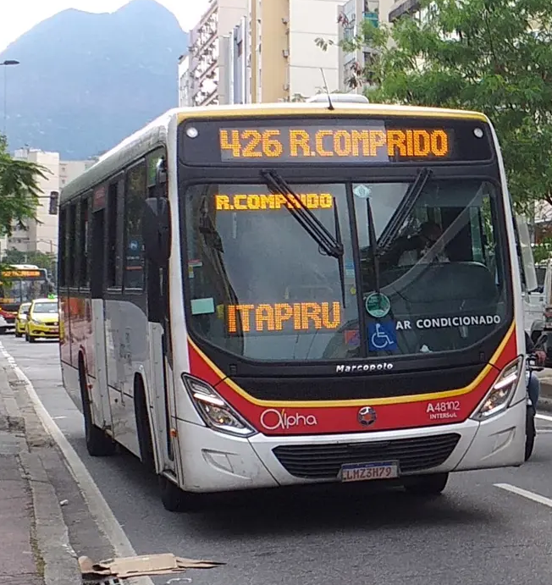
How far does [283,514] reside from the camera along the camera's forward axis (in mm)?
9763

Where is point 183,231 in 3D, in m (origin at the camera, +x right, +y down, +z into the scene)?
(-0.62, -0.41, 8.73)

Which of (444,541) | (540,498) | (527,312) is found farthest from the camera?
(527,312)

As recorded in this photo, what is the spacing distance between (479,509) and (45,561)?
3505mm

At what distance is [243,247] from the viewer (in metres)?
8.71

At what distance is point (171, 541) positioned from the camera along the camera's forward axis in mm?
8832

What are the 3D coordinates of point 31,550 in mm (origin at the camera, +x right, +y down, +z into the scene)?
(-1488, 1573, 7947)

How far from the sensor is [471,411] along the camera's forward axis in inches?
346

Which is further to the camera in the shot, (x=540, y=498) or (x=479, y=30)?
(x=479, y=30)

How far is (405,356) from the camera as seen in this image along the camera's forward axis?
8.70m

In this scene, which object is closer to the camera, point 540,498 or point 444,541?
point 444,541

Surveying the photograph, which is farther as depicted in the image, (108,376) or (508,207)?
(108,376)

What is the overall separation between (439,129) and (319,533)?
2.93 m

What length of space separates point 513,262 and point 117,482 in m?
4.55

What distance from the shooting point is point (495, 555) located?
25.8 ft

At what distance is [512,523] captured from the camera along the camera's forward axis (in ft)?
29.5

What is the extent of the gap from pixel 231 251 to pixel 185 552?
78.5 inches

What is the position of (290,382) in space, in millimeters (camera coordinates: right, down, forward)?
(97, 585, 8505)

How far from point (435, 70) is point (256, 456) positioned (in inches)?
536

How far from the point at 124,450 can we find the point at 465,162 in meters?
6.37

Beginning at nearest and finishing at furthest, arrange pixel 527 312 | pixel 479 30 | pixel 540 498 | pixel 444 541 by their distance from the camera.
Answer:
pixel 444 541 → pixel 540 498 → pixel 479 30 → pixel 527 312

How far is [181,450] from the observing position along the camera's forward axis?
28.1 ft

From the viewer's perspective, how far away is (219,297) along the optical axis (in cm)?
866
